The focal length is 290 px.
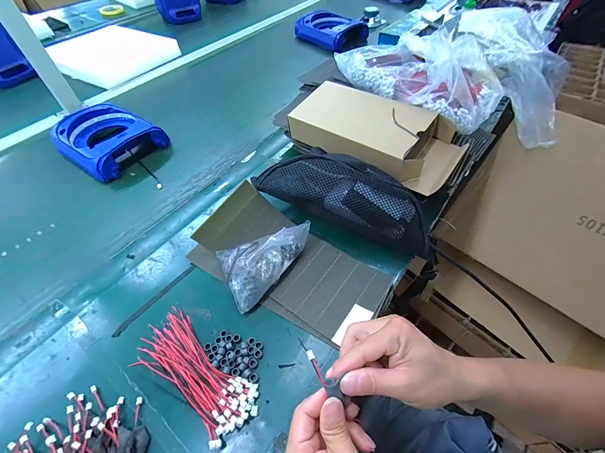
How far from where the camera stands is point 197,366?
0.355m

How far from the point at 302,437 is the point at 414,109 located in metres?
0.477

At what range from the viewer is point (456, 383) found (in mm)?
250

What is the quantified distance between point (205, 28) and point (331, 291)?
49.92 inches

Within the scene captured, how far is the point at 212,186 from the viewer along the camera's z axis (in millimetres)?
565

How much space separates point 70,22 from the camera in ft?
3.580

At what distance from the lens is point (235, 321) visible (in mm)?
397

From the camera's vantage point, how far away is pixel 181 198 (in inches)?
22.19

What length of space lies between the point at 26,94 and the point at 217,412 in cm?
119.4

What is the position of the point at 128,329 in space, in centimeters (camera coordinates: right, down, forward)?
(-24.0, 14.1, 40.0)

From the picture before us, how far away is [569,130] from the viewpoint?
0.735 meters

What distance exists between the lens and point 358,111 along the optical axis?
51.2cm

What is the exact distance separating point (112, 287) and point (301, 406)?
1.145ft

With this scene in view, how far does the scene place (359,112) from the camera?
510 mm

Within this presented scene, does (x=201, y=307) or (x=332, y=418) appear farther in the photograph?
(x=201, y=307)

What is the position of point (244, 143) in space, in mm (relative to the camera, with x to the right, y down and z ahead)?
(-132, -189, 659)

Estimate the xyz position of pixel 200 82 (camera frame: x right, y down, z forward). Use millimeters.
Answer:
(-307, -435, 875)

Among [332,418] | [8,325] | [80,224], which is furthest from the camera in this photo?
[80,224]

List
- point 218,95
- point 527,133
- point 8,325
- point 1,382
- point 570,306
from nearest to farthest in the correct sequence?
1. point 1,382
2. point 8,325
3. point 527,133
4. point 218,95
5. point 570,306

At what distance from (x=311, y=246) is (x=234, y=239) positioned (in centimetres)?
12.4

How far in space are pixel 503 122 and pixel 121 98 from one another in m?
0.973

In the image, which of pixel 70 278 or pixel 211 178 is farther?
pixel 211 178

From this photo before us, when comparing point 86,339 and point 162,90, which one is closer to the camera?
point 86,339
